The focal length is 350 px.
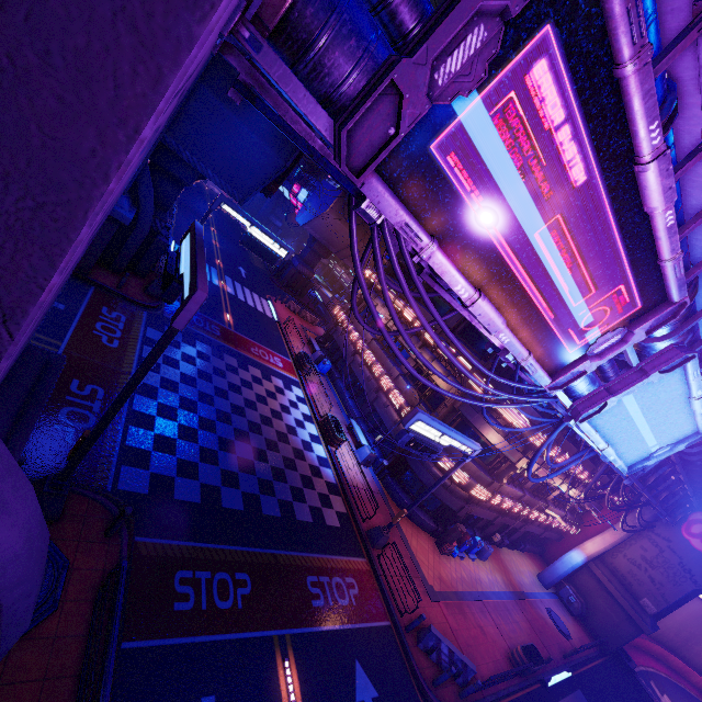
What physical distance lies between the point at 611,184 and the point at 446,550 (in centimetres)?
2191

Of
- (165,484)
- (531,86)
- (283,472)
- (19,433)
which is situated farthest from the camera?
(283,472)

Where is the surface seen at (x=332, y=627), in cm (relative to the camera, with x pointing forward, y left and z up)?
(1244, 64, -981)

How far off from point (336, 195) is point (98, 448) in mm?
35973

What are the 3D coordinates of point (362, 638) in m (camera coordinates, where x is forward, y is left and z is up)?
(12.96, -0.43, -10.63)

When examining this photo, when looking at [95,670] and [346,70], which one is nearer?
[346,70]

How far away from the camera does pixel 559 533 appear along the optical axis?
113 feet

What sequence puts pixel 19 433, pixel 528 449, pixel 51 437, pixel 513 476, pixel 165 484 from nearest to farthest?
1. pixel 19 433
2. pixel 51 437
3. pixel 165 484
4. pixel 528 449
5. pixel 513 476

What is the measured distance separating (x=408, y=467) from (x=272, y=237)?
16976 mm

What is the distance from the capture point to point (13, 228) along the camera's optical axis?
2.20m

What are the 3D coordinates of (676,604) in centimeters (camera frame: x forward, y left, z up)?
(2822, -2615, -2041)

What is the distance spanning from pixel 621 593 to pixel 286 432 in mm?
30815

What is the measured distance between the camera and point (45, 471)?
983 centimetres

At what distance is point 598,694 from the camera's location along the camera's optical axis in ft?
72.7

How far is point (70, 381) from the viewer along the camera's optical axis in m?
12.6

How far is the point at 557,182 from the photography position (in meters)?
4.65

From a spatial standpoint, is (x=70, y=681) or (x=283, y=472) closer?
(x=70, y=681)

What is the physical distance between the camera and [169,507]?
11.6 meters

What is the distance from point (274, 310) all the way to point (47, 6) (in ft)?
112

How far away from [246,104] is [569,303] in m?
17.0

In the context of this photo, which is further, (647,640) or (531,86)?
(647,640)

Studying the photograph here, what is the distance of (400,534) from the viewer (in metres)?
19.8

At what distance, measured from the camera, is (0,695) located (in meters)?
6.33
